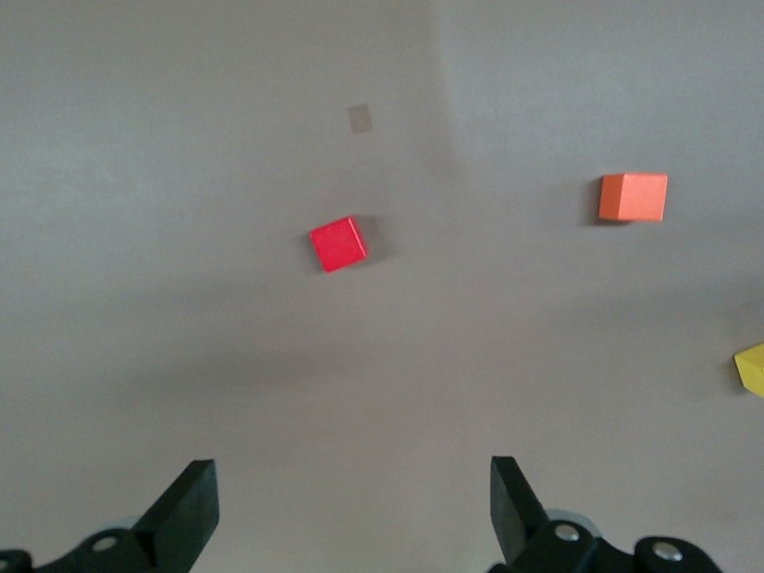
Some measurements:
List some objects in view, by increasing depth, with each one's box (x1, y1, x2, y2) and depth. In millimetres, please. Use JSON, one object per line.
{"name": "orange cube", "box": [599, 173, 667, 221], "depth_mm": 491}
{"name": "red cube", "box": [309, 216, 368, 272], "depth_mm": 495}

